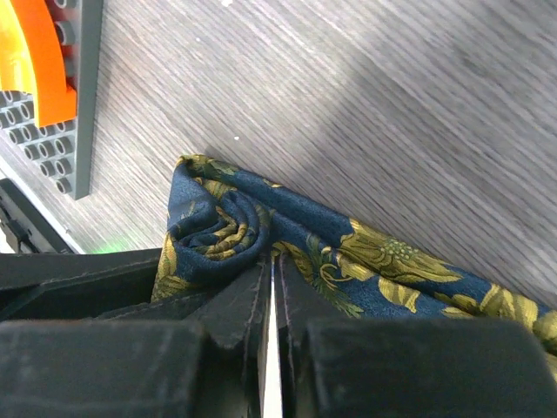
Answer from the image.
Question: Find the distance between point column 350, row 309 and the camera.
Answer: 12.6cm.

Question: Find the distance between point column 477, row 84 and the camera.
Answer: 9.1cm.

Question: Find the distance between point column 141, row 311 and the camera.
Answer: 9.7cm.

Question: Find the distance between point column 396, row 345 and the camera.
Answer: 3.2cm.

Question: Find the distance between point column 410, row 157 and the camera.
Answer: 10.8cm.

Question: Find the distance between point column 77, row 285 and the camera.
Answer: 9.1cm.

